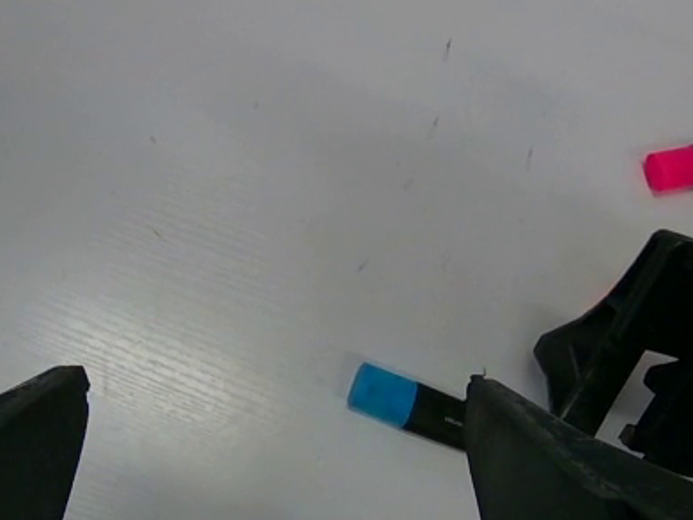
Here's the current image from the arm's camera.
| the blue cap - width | 3.4 centimetres |
